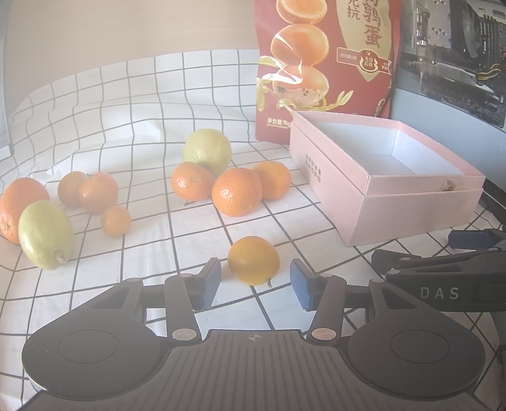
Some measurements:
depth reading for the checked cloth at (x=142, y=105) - 30.2 centimeters.
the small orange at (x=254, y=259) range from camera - 14.3 centimeters.
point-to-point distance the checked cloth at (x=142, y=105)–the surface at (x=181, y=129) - 7.5 centimeters.
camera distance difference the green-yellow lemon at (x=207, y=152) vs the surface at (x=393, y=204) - 8.1 centimeters.
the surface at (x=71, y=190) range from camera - 21.7 centimeters.
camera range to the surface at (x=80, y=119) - 26.4 centimeters.
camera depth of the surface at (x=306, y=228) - 21.0 centimeters.
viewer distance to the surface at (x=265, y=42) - 29.8 centimeters.
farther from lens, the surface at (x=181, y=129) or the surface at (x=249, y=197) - The surface at (x=181, y=129).
